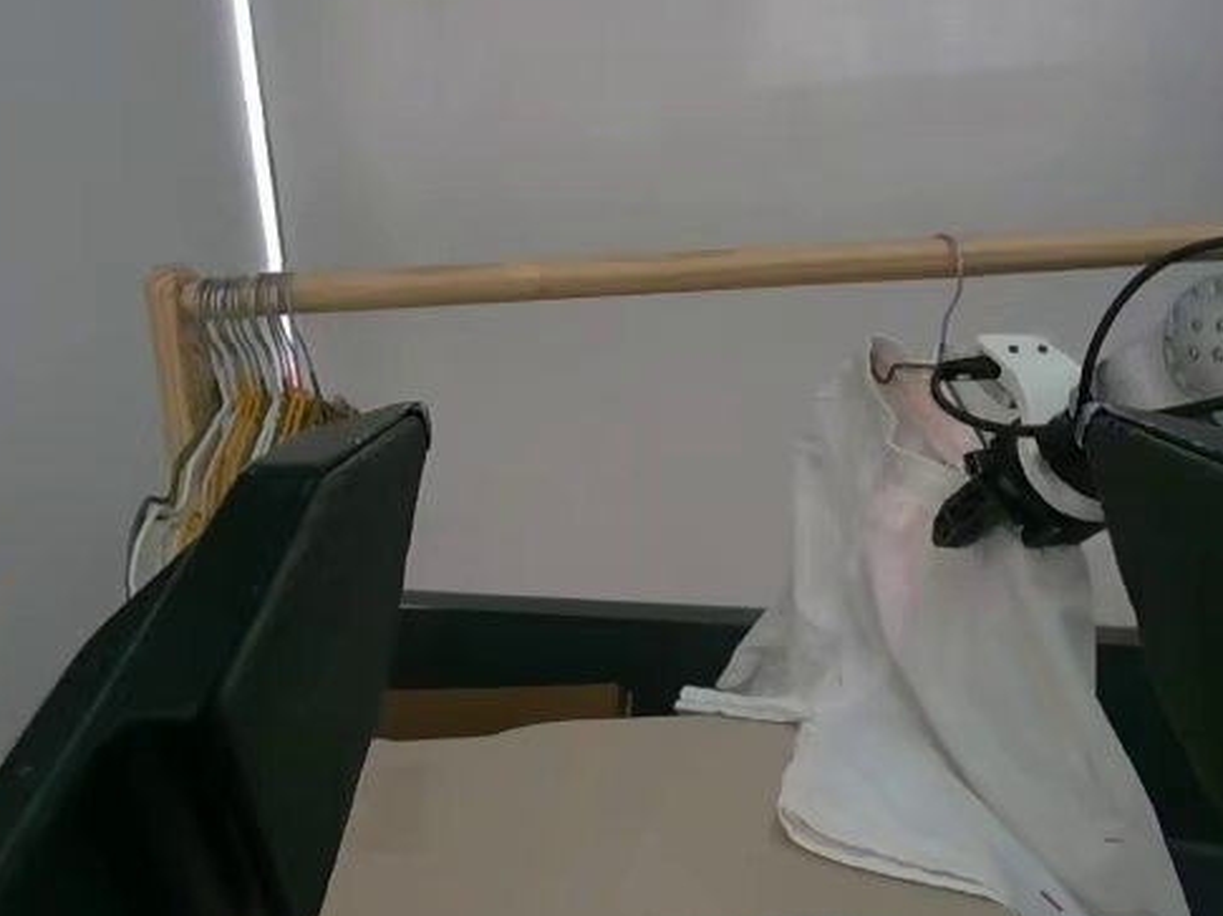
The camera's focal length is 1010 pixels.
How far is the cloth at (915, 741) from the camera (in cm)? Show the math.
Physical size ≈ 21.4 cm
Opposite edges: (801, 844), (1088, 586)
Size in pixels = √((1088 − 801)² + (844 − 586)²) = 386 px
Distance from the camera = focal length × physical size ÷ size in pixels = 1010 × 21.4 ÷ 386 = 56.0 cm
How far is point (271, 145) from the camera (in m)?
1.26
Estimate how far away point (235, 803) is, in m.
0.07
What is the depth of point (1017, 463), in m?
0.48
